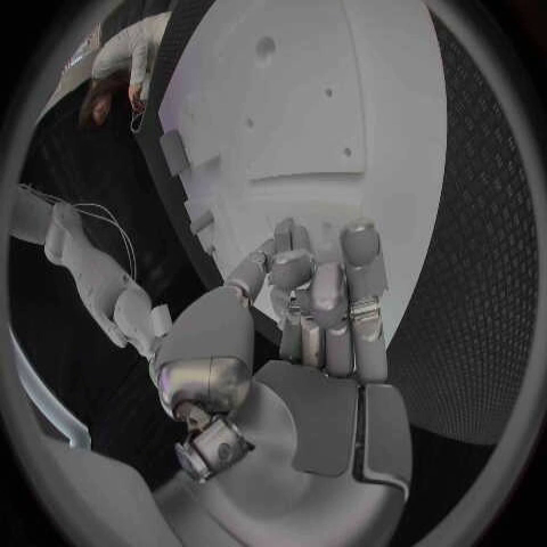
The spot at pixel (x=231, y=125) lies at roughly 12.0cm from the camera.
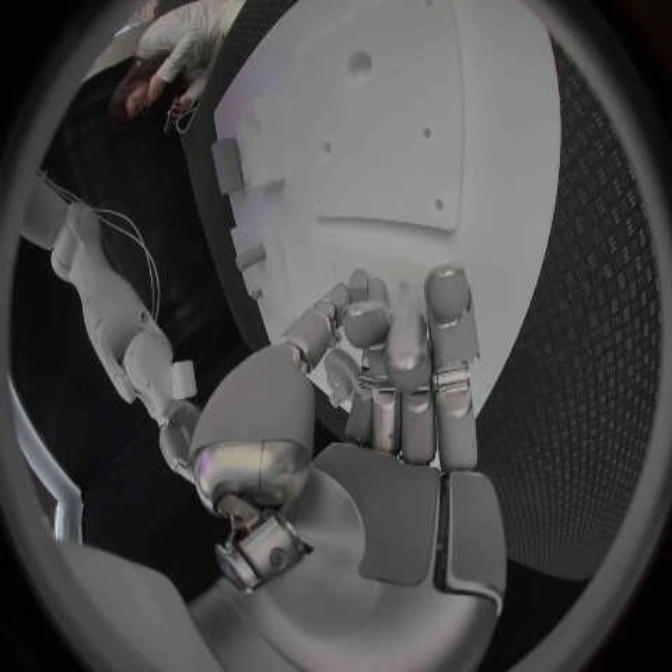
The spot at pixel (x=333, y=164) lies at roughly 11.2cm from the camera.
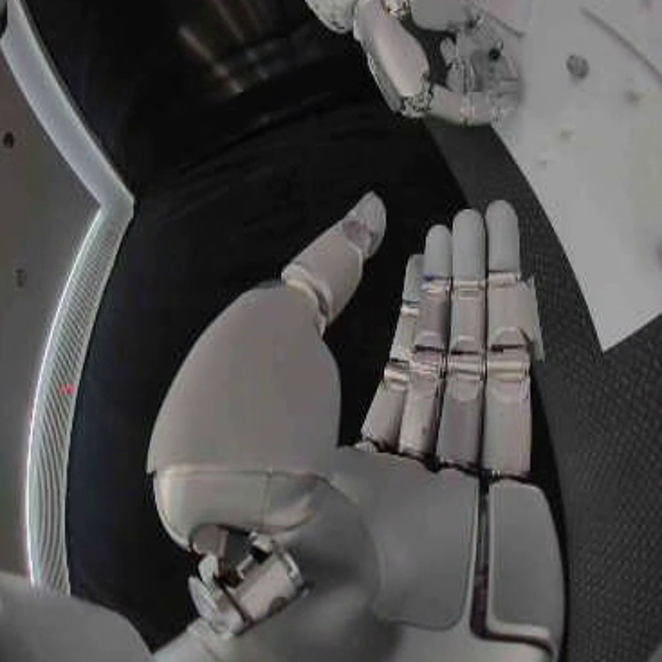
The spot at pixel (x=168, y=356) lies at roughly 88.6cm from the camera.
